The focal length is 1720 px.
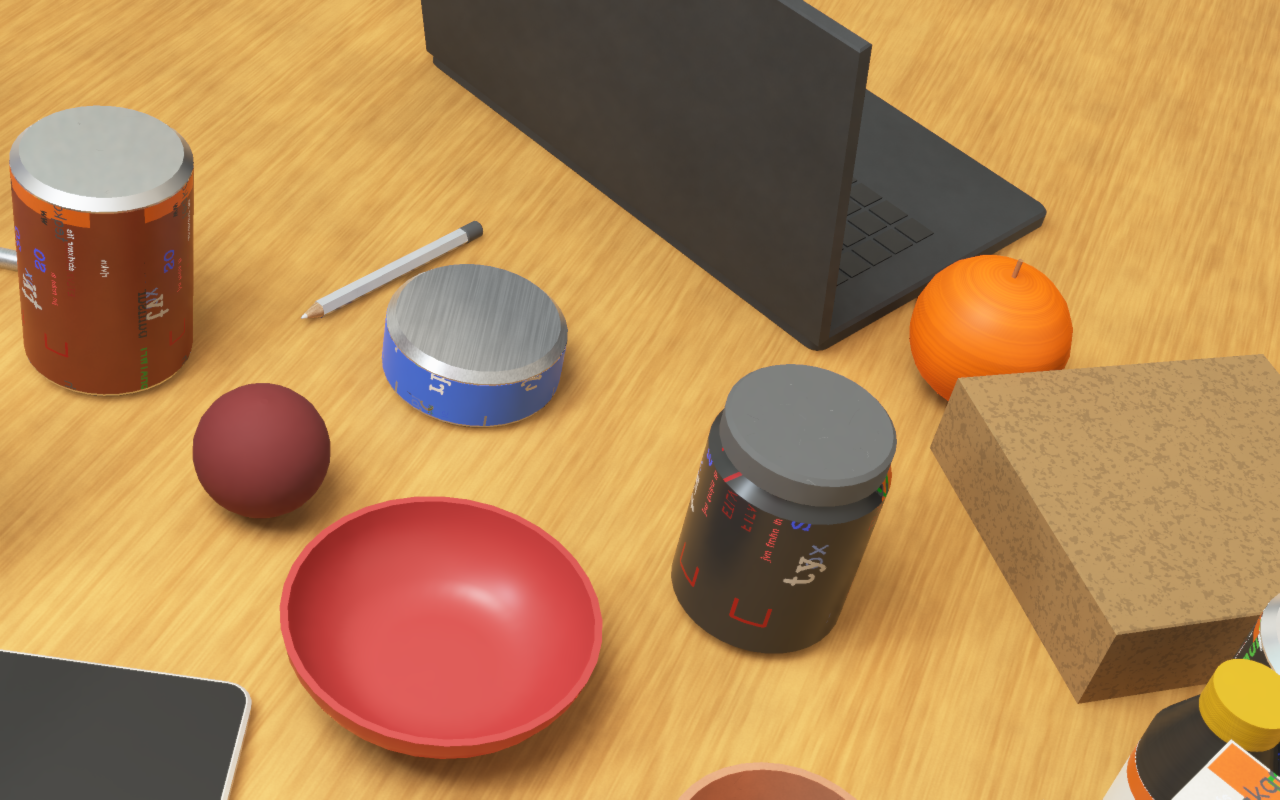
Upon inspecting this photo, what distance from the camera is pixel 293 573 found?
26.19 inches

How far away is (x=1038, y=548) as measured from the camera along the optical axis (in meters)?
0.76

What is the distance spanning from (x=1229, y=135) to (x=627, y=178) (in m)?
0.45

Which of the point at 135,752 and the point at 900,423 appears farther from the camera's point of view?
the point at 900,423

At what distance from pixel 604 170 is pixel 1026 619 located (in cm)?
33.7

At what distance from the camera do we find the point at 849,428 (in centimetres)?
68.0

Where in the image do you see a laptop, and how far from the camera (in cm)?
(739,145), 82.4 cm

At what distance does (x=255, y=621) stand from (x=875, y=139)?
1.651 feet

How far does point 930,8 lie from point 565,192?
0.37 m

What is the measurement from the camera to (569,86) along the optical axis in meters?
0.91

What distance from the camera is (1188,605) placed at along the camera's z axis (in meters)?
0.72

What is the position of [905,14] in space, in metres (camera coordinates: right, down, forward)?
(0.180, -0.261, 1.165)

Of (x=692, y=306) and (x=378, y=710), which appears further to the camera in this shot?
(x=692, y=306)

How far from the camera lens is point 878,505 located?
26.76 inches

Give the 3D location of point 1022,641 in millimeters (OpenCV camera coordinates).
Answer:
(169, 107, 758)

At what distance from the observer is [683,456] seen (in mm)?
806

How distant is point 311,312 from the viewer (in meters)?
0.82

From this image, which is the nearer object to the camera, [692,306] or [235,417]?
[235,417]

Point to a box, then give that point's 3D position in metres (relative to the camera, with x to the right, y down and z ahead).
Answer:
(1126, 510), at (0.216, 0.049, 0.761)
